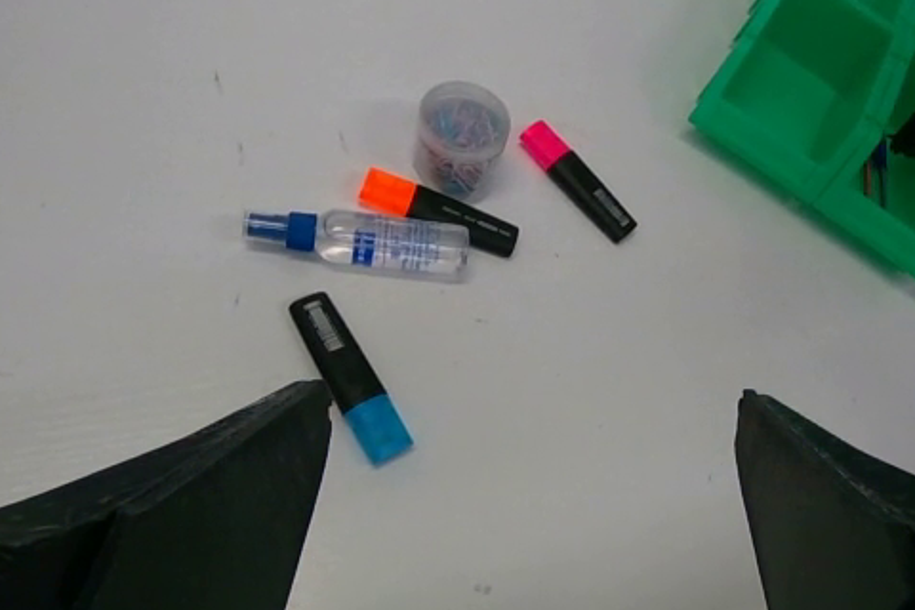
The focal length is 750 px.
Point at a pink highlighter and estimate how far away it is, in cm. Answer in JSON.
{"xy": [580, 182], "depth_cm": 52.8}
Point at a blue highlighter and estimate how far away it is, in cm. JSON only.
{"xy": [349, 403], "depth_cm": 40.6}
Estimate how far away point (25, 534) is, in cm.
7.3
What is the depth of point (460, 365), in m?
0.45
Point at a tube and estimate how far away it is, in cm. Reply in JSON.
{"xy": [372, 239], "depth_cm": 44.2}
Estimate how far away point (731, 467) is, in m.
0.49
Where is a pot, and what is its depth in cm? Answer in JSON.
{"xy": [462, 134], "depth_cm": 46.4}
